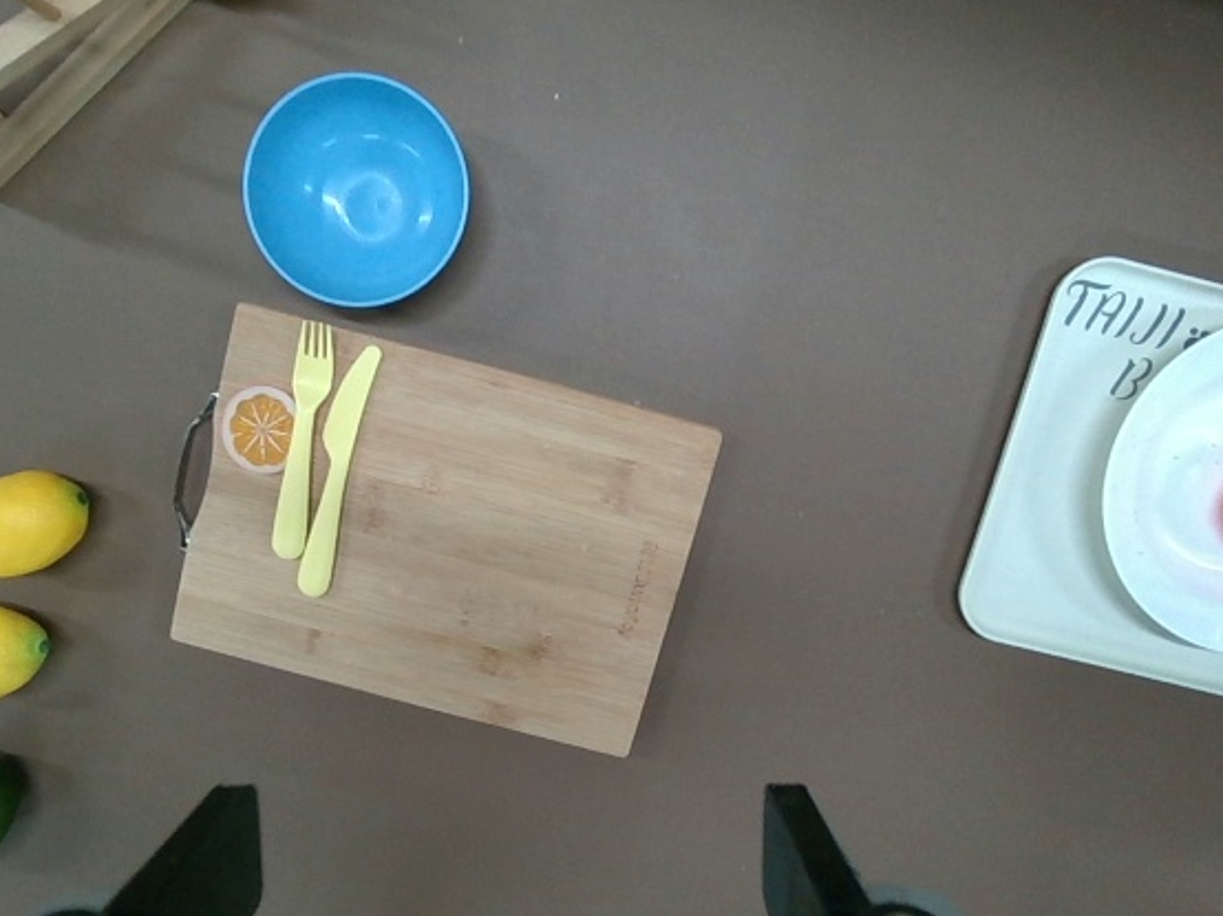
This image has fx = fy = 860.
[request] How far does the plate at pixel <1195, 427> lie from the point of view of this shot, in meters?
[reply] Estimated at 0.566 m.
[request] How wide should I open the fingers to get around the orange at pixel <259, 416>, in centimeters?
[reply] About 4.7 cm.
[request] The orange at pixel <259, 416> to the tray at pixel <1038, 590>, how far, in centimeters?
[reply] I'd say 54.0 cm.
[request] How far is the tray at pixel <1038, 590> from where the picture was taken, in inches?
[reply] About 23.0 in.
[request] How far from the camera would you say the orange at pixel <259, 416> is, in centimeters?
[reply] It's 56.2 cm away.
